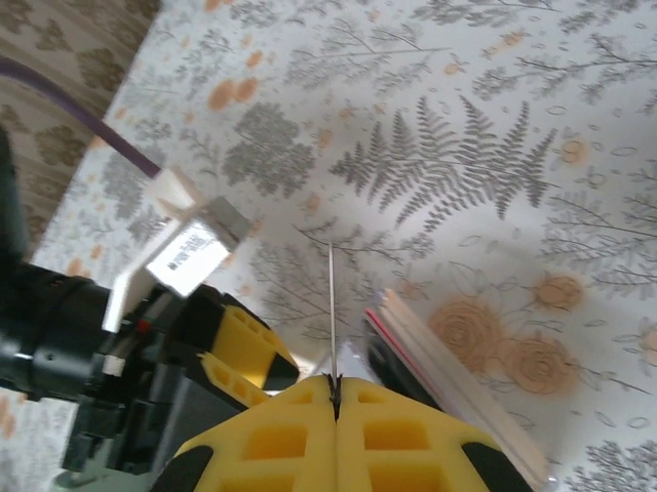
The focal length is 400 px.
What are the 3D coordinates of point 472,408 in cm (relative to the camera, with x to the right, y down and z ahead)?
(5.2, 6.0, 14.7)

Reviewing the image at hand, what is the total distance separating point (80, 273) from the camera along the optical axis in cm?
50.9

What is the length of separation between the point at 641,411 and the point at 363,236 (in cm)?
17.8

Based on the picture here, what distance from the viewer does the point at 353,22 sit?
360 mm

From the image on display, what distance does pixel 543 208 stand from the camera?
0.734ft

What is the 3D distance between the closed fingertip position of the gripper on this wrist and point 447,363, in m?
0.077

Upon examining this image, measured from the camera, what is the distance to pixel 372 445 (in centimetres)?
6.7

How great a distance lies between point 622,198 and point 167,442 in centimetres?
25.0

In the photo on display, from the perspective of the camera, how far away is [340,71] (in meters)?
0.350

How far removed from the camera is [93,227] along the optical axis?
1.728 feet

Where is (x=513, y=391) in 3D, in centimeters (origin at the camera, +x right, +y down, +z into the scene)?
(9.4, 7.5, 20.5)

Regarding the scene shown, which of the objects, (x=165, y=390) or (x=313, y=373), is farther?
(x=313, y=373)

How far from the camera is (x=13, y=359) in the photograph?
7.12 inches

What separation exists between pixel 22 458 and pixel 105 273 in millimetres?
228

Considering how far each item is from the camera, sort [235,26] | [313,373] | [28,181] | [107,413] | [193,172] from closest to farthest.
[107,413] → [313,373] → [193,172] → [235,26] → [28,181]

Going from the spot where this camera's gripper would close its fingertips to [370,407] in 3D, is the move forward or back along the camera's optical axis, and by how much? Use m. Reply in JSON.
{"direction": "back", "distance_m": 0.019}

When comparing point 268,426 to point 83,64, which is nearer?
point 268,426

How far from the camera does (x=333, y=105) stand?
0.342m

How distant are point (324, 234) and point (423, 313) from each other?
9.9 centimetres

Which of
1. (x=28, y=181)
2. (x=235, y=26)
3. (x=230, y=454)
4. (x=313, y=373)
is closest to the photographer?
(x=230, y=454)

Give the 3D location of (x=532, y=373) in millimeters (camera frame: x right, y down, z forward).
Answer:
(103, 65, 203)

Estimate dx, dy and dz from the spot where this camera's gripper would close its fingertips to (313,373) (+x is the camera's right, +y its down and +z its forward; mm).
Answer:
(-13, 52, 181)

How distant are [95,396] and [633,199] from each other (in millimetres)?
270

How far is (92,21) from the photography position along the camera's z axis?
2.033 ft

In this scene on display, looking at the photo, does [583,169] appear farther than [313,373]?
No

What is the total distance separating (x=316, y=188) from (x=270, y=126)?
9.8cm

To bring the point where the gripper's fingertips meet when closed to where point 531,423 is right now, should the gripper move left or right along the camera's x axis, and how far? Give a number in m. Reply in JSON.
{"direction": "right", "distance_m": 0.098}
